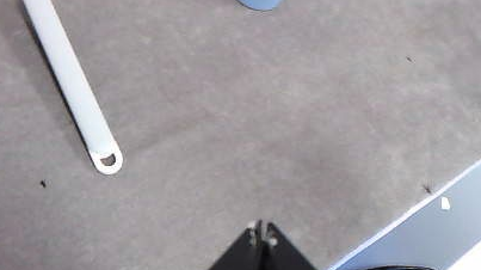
The axial distance from the jaws to the handle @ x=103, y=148 is 237 mm.
The off-center distance of the handle from the gripper centerline is 111 mm left.
